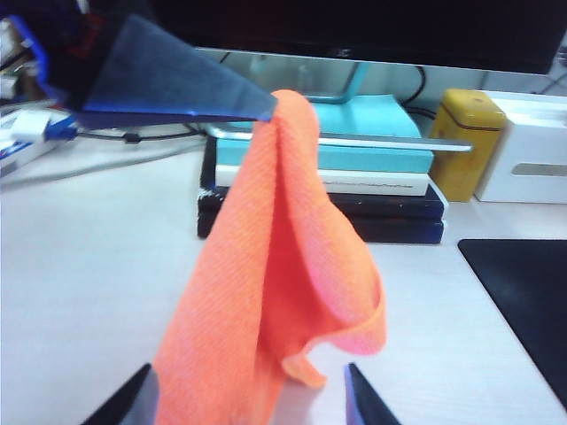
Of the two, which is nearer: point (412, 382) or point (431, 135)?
point (412, 382)

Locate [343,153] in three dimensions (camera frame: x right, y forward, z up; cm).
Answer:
(6.3, 46.4, 6.7)

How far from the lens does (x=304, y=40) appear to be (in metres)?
0.446

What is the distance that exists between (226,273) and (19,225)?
1.304 ft

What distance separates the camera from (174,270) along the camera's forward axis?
0.415 m

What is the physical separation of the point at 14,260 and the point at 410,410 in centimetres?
39.3

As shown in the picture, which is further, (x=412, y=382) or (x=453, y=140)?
(x=453, y=140)

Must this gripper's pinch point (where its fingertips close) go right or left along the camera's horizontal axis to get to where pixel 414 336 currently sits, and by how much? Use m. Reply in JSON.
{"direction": "right", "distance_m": 0.126}

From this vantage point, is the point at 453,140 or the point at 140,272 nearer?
the point at 140,272

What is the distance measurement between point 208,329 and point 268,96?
94 mm

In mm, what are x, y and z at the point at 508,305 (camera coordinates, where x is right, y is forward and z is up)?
(229, 421, -98)

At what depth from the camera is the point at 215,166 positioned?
48.5 cm

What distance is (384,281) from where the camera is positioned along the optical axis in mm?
433

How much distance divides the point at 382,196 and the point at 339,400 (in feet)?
0.802

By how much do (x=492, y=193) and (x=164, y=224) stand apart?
0.450 metres

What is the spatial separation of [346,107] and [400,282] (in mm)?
257

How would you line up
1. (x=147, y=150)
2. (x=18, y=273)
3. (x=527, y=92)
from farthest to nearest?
(x=527, y=92), (x=147, y=150), (x=18, y=273)

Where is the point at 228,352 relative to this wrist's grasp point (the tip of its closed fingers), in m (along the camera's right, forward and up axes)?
(-0.014, 0.060, -0.018)

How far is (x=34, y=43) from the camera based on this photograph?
140mm

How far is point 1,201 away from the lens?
47.5 cm

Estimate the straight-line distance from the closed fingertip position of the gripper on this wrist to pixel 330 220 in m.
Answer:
0.089

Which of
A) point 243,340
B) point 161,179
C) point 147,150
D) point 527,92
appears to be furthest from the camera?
point 527,92

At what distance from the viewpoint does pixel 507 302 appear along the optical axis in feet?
1.392

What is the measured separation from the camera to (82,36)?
0.512 feet

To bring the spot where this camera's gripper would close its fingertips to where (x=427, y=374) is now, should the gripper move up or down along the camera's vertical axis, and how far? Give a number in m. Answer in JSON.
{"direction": "down", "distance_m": 0.103}

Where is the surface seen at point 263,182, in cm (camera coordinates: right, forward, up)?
(-1.0, 16.2, 1.1)

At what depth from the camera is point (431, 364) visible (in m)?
0.356
